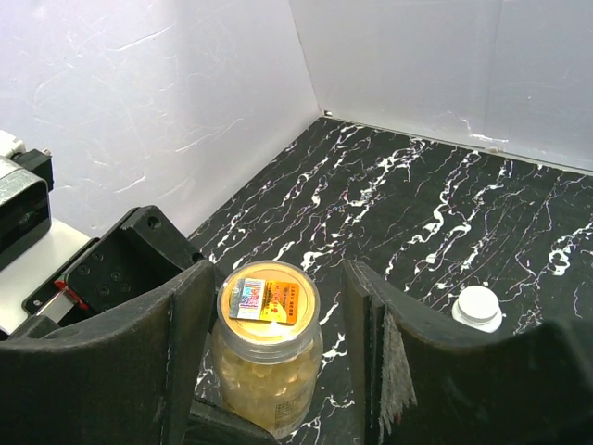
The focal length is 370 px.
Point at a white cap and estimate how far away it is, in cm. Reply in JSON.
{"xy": [476, 310], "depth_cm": 37.6}
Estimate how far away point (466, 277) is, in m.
0.497
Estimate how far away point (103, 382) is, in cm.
6.2
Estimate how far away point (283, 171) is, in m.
0.779
